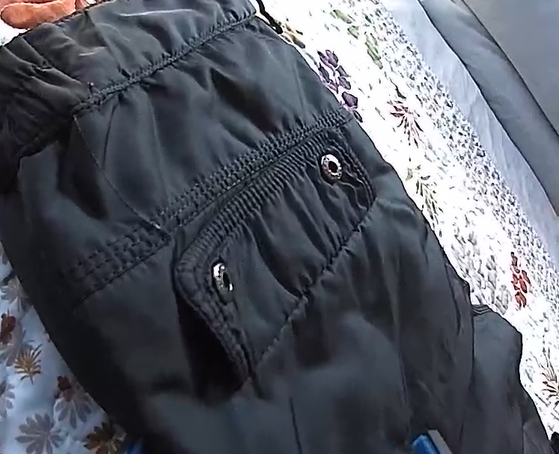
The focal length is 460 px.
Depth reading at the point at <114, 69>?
about 4.7 in
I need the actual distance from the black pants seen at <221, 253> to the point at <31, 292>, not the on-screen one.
about 2.2 in
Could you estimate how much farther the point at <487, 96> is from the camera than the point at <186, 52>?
about 28.9 in
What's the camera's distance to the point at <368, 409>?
about 6.3 in
